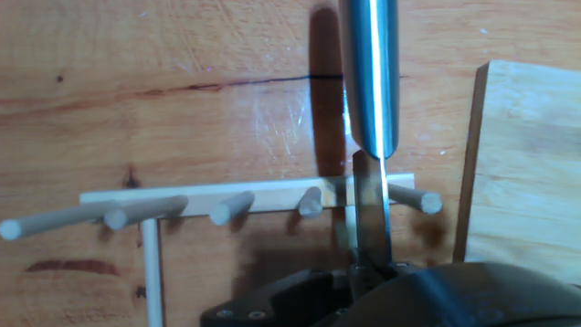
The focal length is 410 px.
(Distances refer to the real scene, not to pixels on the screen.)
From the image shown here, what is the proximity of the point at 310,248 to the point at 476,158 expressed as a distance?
0.122 m

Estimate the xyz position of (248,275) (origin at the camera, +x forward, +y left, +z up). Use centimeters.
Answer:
(27.9, 2.8, -7.5)

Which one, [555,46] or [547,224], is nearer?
[547,224]

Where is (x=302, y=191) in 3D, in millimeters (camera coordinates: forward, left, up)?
(272, -8, -18)

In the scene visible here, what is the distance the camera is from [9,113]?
285 mm

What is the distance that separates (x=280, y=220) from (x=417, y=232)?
9.2 cm

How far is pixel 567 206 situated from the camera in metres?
0.259

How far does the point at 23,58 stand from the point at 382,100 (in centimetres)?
25.8

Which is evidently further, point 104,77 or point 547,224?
point 104,77

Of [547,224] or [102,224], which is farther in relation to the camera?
[102,224]

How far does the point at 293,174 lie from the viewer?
28.0cm

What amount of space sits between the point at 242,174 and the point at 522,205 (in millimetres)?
181

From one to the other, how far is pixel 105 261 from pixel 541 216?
0.934 feet

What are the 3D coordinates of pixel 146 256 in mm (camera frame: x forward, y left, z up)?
(279, 97, -62)

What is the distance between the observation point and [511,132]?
0.261 meters

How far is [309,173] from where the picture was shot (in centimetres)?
28.0

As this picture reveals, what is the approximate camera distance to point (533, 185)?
260 millimetres

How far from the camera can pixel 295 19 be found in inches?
11.21

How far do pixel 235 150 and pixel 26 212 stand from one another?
0.484 ft

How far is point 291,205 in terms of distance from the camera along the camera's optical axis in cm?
27.0

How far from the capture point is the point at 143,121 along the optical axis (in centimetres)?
28.4
